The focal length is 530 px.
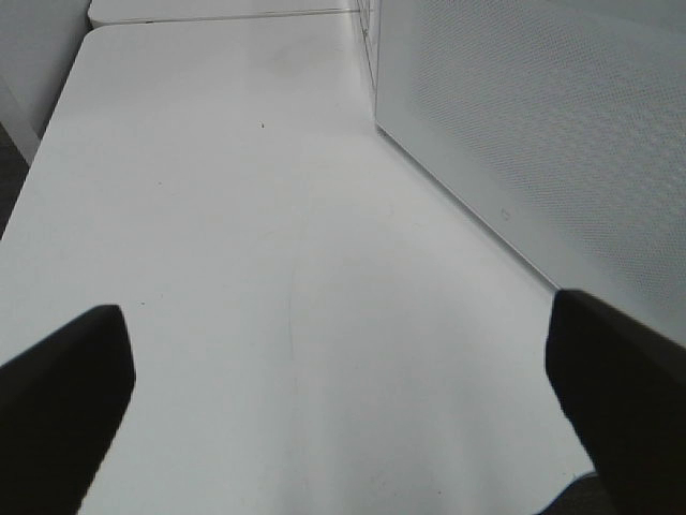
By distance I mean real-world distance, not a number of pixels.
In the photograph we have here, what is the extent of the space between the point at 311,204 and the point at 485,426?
0.772 ft

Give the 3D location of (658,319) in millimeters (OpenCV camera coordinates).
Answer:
(197, 53, 331)

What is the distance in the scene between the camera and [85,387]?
0.339 feet

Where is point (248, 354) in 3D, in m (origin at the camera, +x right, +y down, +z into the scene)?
(-0.067, 0.086, 0.380)

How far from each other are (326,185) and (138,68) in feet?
0.997

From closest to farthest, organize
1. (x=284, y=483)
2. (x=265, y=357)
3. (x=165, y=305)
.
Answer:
1. (x=284, y=483)
2. (x=265, y=357)
3. (x=165, y=305)

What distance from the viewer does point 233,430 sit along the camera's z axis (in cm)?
34.3

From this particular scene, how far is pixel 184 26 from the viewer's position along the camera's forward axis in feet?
2.274

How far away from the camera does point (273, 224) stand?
1.518 feet

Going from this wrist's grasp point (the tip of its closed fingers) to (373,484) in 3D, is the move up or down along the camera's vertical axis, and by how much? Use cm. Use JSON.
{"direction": "down", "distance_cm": 11.9}

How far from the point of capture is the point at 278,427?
13.57 inches

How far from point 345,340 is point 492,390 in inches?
4.18

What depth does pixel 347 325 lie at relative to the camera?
39.4cm

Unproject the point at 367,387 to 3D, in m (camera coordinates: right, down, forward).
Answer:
(0.018, 0.105, 0.362)

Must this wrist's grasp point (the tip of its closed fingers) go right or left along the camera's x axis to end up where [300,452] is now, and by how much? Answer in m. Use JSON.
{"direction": "left", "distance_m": 0.025}

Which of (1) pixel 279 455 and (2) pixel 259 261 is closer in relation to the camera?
(1) pixel 279 455

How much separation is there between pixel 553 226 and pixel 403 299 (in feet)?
0.397

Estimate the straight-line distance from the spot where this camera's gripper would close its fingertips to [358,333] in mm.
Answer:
272

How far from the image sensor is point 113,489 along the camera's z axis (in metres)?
0.321

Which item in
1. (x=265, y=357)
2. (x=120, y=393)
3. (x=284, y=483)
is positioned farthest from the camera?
(x=265, y=357)

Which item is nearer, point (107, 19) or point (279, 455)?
point (279, 455)

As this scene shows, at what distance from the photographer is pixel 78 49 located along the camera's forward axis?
677 millimetres

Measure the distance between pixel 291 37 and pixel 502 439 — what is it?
530 mm

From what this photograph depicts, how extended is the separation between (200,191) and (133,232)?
0.230 ft

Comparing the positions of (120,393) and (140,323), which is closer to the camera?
(120,393)

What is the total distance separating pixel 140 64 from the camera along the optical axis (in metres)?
0.635

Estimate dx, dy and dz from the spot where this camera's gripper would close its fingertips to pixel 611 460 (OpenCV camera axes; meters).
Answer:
(0.050, 0.010, -0.022)
